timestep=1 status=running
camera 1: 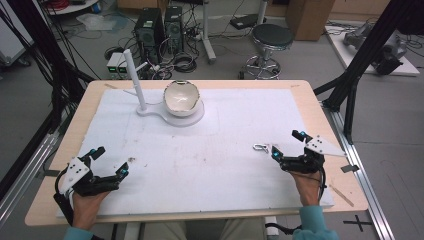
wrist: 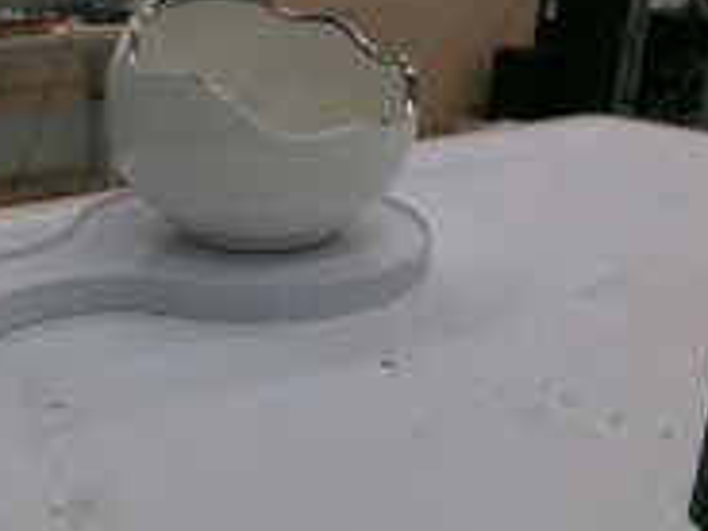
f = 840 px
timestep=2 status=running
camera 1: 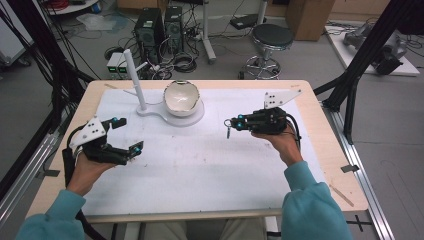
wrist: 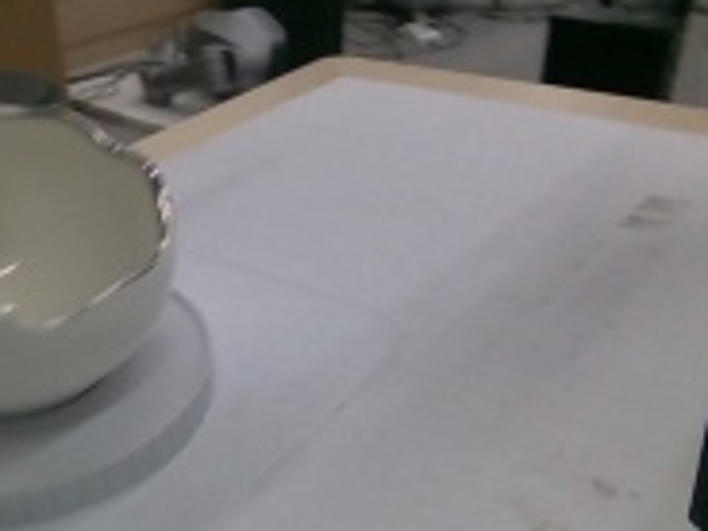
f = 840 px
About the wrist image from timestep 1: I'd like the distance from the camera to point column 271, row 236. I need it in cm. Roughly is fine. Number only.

35

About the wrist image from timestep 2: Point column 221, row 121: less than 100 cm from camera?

Yes

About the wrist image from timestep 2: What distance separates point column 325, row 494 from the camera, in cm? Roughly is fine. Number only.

30

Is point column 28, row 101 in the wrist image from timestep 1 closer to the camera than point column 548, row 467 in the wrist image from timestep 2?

No

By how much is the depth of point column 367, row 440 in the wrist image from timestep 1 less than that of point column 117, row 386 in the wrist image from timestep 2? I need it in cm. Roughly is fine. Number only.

7

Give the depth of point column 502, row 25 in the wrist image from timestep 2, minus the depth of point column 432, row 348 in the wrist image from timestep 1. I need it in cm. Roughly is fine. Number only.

309

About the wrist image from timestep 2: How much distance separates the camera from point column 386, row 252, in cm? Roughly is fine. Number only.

46

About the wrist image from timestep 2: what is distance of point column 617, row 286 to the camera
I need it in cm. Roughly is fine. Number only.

44

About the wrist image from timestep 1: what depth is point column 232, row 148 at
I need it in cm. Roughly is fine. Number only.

32

